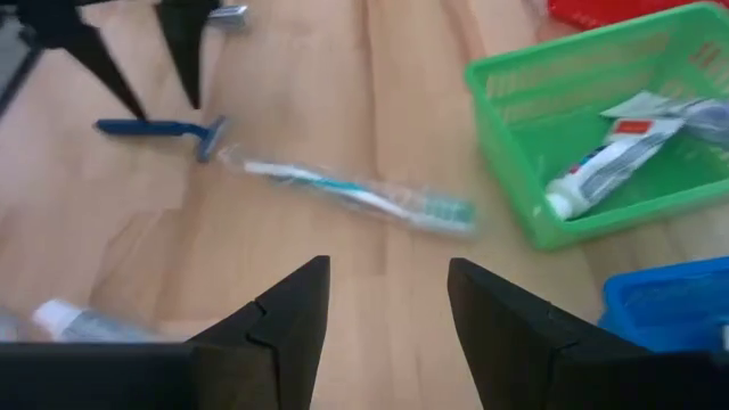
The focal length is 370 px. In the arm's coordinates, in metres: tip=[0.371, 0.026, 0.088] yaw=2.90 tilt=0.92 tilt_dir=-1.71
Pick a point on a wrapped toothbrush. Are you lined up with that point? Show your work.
Wrapped toothbrush: at (354, 193)
Spot straight below the gripper: (407, 342)
Gap right in the picture ≈ -0.027 m
Gap up in the picture ≈ 0.088 m
Picture right, in the arm's axes = (cos(yaw), sin(yaw)) = (cos(2.90), sin(2.90)) = (-0.971, 0.239)
Picture up, in the arm's axes = (-sin(yaw), cos(yaw)) = (-0.239, -0.971)
Move = gap right × picture right + gap up × picture up = -0.027 × (-0.971, 0.239) + 0.088 × (-0.239, -0.971) = (0.005, -0.092) m
Target = tip + move = (0.371, 0.026) + (0.005, -0.092) = (0.376, -0.066) m
Distance to move = √(0.005² + (-0.092)²) = 0.092 m
Lined up (within 0.02 m)? 0.092 ≥ 0.02, so no
